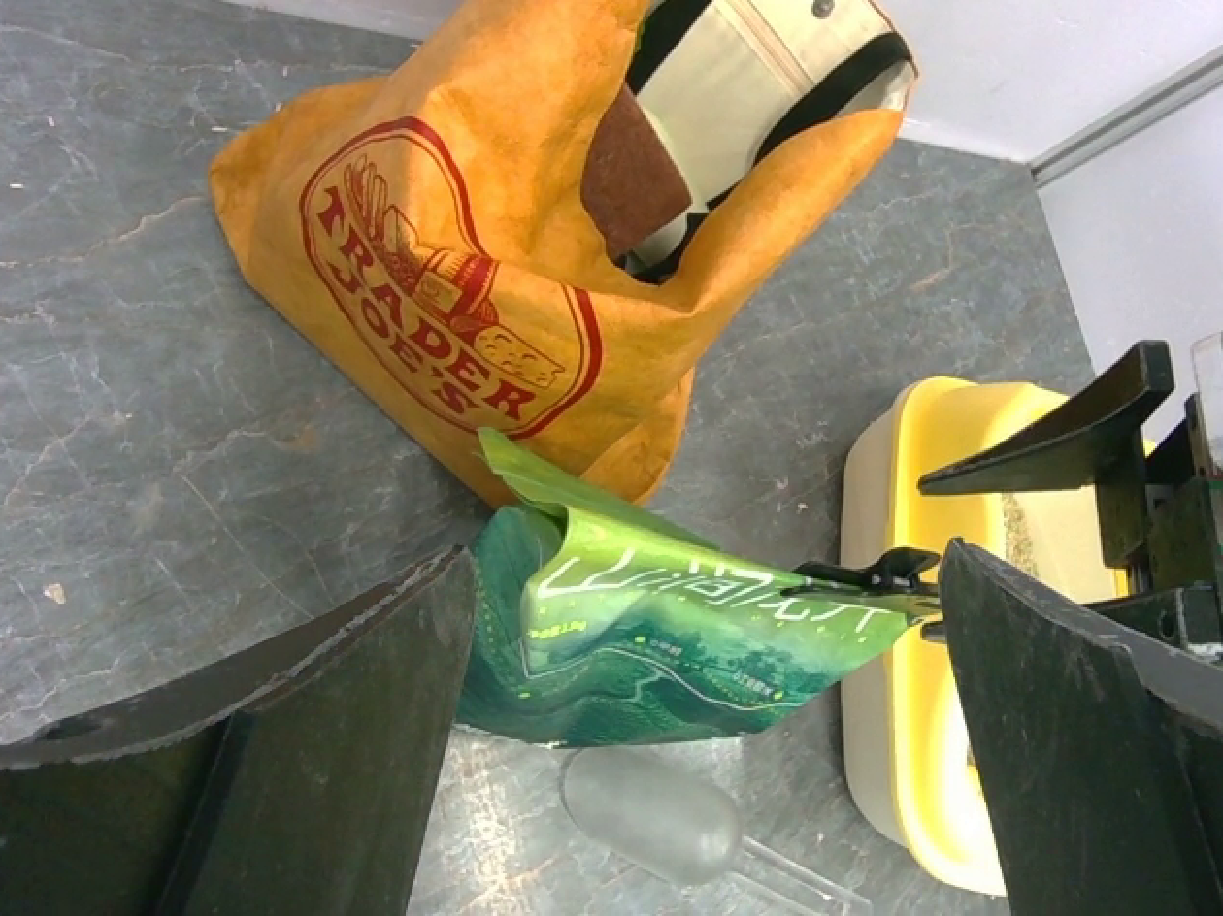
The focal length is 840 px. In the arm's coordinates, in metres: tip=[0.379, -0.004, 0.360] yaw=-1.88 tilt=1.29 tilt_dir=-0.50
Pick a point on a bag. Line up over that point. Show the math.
Bag: at (398, 196)
Going straight down, the gripper lands at: (334, 690)
Error right in the picture ≈ -0.035 m (measured parallel to the ground, though from here the point appears right of the landing spot)
Error up in the picture ≈ 0.166 m
Picture right, in the arm's axes = (cos(yaw), sin(yaw)) = (cos(-1.88), sin(-1.88)) = (-0.304, -0.953)
Picture up, in the arm's axes = (-sin(yaw), cos(yaw)) = (0.953, -0.304)
Move = error right * picture right + error up * picture up = -0.035 * (-0.304, -0.953) + 0.166 * (0.953, -0.304) = (0.169, -0.017) m
Target = tip + move = (0.379, -0.004) + (0.169, -0.017) = (0.548, -0.021) m
Length of the move = sqrt(0.169^2 + (-0.017)^2) = 0.170 m
Already lined up (within 0.02 m)? 0.170 >= 0.02, so no
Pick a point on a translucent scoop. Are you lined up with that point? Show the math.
Translucent scoop: at (645, 808)
Going straight down, the gripper lands at: (334, 690)
Error right in the picture ≈ 0.180 m
Error up in the picture ≈ -0.060 m
Picture right, in the arm's axes = (cos(yaw), sin(yaw)) = (cos(-1.88), sin(-1.88)) = (-0.304, -0.953)
Picture up, in the arm's axes = (-sin(yaw), cos(yaw)) = (0.953, -0.304)
Move = error right * picture right + error up * picture up = 0.180 * (-0.304, -0.953) + (-0.060) * (0.953, -0.304) = (-0.112, -0.153) m
Target = tip + move = (0.379, -0.004) + (-0.112, -0.153) = (0.267, -0.157) m
Length of the move = sqrt((-0.112)^2 + (-0.153)^2) = 0.190 m
Lined up (within 0.02 m)? 0.190 >= 0.02, so no
